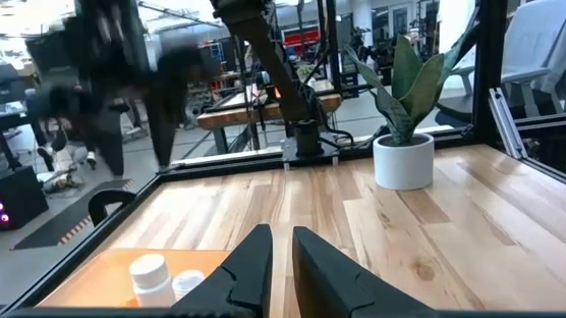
(1) Is the separation between the white cap at <149, 271> and the tool tip below 10cm?
A: Yes
B: No
Solution: B
